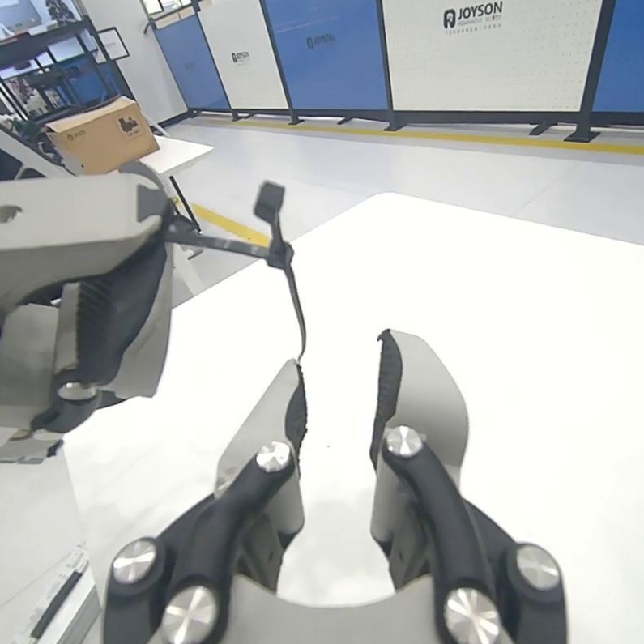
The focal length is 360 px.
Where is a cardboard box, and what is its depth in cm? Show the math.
Pixel: (99, 139)
Endpoints: (62, 153), (146, 122)
Apparent span = √((146 − 62)² + (153 − 122)²) = 90 px
Actual span ≈ 32.0 cm
Depth = focal length × actual span ÷ apparent span = 360 × 32.0 ÷ 90 = 128.0 cm
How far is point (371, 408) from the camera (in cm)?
32.2
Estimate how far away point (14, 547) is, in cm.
103.7
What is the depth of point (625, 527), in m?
0.22
